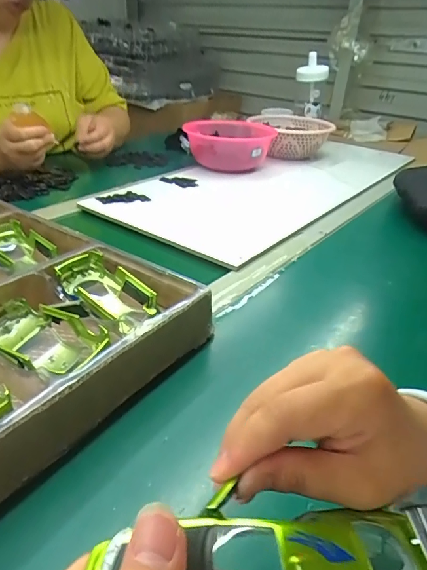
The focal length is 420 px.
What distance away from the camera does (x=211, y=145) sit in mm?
816

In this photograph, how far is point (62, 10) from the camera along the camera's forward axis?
2.883 feet

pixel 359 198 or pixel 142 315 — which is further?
pixel 359 198

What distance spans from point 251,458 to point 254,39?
1.815 metres

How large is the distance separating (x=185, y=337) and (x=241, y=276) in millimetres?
167

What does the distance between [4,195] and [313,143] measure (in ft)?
2.073

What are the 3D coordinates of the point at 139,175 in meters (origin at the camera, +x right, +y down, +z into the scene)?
(-0.155, -0.229, 0.880)

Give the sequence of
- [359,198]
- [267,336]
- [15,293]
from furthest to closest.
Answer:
1. [359,198]
2. [267,336]
3. [15,293]

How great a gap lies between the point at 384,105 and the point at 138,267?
124.3cm

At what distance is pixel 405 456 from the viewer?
0.176 m

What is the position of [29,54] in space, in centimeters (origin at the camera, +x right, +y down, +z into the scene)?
(-37.5, -47.0, 86.3)

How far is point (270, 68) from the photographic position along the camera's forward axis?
60.54 inches

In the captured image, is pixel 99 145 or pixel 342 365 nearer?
pixel 342 365

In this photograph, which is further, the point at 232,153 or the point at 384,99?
the point at 384,99

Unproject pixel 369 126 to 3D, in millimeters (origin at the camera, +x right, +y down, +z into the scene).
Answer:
(453, -463, 1230)

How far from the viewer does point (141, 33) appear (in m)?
1.312

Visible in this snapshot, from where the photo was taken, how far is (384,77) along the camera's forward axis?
131.9 centimetres

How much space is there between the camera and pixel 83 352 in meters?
0.351

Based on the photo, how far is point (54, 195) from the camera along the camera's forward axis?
727 millimetres

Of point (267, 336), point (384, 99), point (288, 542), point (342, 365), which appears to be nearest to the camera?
point (288, 542)

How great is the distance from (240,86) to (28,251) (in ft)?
4.970

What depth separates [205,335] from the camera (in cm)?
40.0

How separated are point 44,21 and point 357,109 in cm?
92.6
